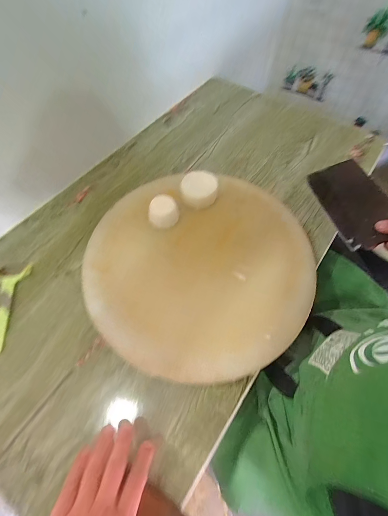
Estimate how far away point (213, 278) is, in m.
0.421
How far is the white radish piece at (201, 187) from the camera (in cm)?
48.4
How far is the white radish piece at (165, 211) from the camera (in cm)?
46.6
